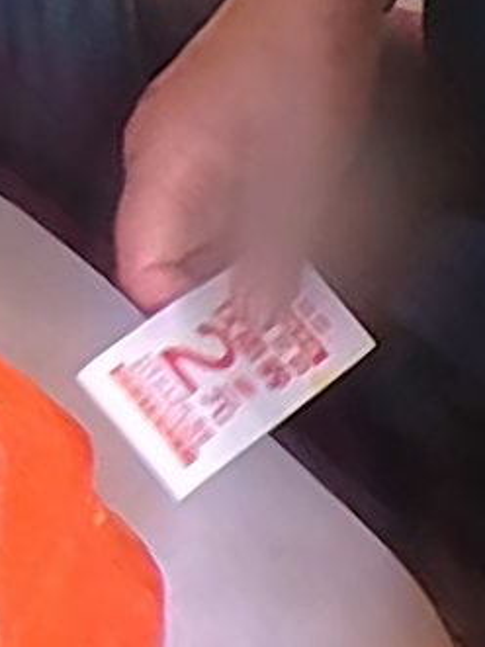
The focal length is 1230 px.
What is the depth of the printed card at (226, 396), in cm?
38.8
